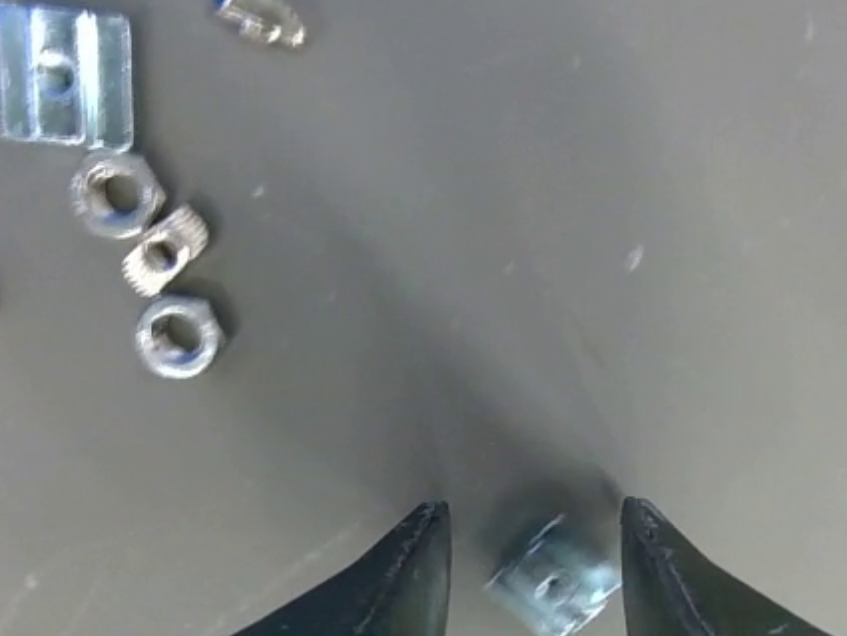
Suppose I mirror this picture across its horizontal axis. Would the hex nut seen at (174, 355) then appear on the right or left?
left
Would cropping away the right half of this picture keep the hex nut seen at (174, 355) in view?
yes
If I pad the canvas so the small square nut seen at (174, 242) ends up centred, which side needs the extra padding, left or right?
left
